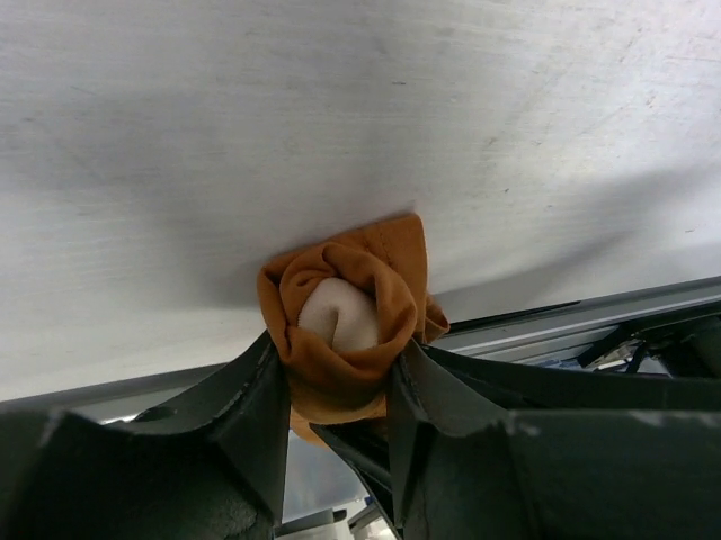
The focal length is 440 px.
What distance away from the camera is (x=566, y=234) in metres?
0.17

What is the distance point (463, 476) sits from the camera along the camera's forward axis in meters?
0.05

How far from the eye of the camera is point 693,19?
0.10 m

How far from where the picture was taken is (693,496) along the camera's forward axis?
29mm

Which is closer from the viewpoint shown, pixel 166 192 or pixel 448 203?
pixel 166 192

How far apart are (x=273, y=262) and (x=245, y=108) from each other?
50 millimetres

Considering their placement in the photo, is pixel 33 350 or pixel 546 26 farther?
pixel 33 350

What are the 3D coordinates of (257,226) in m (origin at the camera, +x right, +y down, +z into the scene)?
(-0.026, -0.013, 0.114)

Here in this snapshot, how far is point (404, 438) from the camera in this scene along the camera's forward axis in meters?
0.10

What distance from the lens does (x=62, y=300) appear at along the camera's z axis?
4.48 inches

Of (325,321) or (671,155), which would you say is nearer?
(325,321)

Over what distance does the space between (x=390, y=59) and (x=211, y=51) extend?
0.111 feet

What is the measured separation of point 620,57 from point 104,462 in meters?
0.13

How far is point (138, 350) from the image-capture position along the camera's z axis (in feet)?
0.47

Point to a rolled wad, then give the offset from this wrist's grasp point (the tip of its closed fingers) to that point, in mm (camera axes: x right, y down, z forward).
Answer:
(347, 295), offset (2, -12, -28)

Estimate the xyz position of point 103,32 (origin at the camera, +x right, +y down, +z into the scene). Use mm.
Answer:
(-39, -38, 68)

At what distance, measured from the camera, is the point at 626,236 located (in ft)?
0.64
